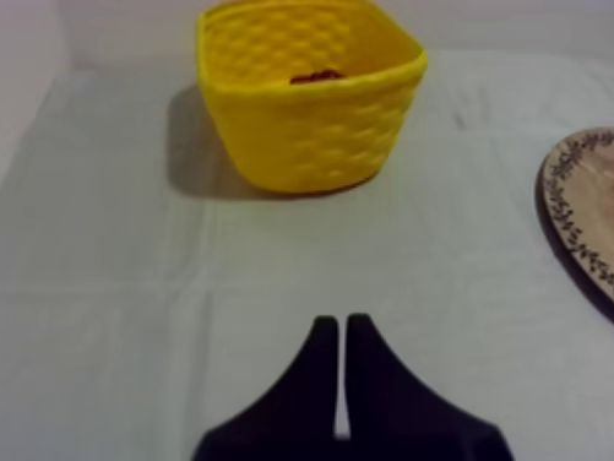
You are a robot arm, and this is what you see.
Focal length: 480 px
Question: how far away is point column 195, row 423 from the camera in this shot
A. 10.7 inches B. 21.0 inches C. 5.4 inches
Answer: A. 10.7 inches

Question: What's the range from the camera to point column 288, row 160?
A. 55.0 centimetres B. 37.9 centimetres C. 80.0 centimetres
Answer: B. 37.9 centimetres

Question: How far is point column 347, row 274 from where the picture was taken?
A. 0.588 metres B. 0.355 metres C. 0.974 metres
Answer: B. 0.355 metres

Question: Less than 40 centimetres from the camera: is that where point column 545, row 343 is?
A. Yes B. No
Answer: A. Yes

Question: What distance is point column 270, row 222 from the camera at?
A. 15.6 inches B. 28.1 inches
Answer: A. 15.6 inches

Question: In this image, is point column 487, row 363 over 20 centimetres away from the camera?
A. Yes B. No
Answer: A. Yes

